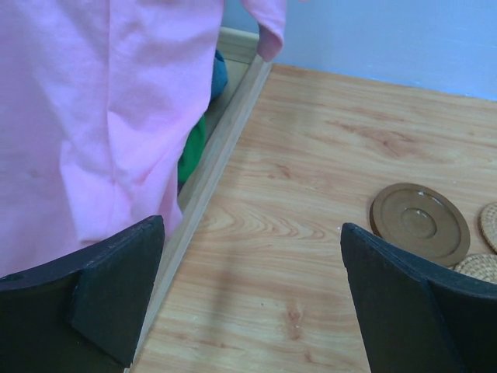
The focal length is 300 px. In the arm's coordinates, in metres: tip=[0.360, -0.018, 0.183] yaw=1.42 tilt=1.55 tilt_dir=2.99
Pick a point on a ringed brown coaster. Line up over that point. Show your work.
Ringed brown coaster: pixel (411, 215)
Where the gripper would land: (241, 323)
Error right in the image ≈ 0.194 m
Error up in the image ≈ 0.123 m
Image right, in the arm's axes = (cos(yaw), sin(yaw)) = (cos(1.42), sin(1.42)) = (0.150, 0.989)
Image up, in the arm's axes = (-sin(yaw), cos(yaw)) = (-0.989, 0.150)
Move = error right * image right + error up * image up = 0.194 * (0.150, 0.989) + 0.123 * (-0.989, 0.150) = (-0.093, 0.210) m
Goal = tip + move = (0.360, -0.018) + (-0.093, 0.210) = (0.267, 0.192) m
Length of the move = sqrt((-0.093)^2 + 0.210^2) = 0.230 m
Lined up to begin with (within 0.02 m)? 0.230 >= 0.02, so no
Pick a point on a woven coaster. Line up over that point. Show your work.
Woven coaster: pixel (478, 266)
Where the gripper would land: (241, 323)
Error right in the image ≈ 0.250 m
Error up in the image ≈ 0.064 m
Image right, in the arm's axes = (cos(yaw), sin(yaw)) = (cos(1.42), sin(1.42)) = (0.150, 0.989)
Image up, in the arm's axes = (-sin(yaw), cos(yaw)) = (-0.989, 0.150)
Move = error right * image right + error up * image up = 0.250 * (0.150, 0.989) + 0.064 * (-0.989, 0.150) = (-0.026, 0.257) m
Goal = tip + move = (0.360, -0.018) + (-0.026, 0.257) = (0.334, 0.239) m
Length of the move = sqrt((-0.026)^2 + 0.257^2) = 0.258 m
Lined up to begin with (within 0.02 m)? 0.258 >= 0.02, so no
